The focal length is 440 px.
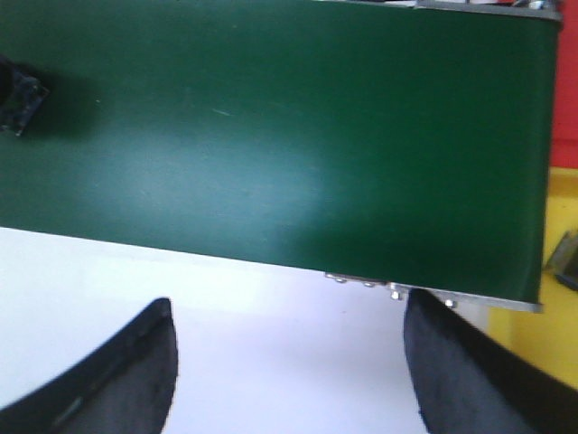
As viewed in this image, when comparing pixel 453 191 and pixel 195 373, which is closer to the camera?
pixel 453 191

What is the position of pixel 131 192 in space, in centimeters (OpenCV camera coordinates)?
(-8.7, -0.8, 25.2)

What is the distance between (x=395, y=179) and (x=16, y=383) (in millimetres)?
306

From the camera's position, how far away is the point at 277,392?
12.19 inches

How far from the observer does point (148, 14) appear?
0.256m

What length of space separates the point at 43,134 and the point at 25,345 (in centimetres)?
16.8

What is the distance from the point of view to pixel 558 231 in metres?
0.299

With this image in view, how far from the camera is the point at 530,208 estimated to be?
0.767 feet

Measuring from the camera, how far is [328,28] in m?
0.247

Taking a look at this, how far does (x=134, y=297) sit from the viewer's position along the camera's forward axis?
323 millimetres

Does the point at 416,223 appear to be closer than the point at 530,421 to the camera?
No

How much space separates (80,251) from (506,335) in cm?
29.3

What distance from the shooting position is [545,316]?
0.295 metres

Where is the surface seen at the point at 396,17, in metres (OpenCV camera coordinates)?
(0.060, -0.103, 0.245)

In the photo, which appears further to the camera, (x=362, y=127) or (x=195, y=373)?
(x=195, y=373)

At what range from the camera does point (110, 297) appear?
0.325 meters

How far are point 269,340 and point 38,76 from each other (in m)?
0.221
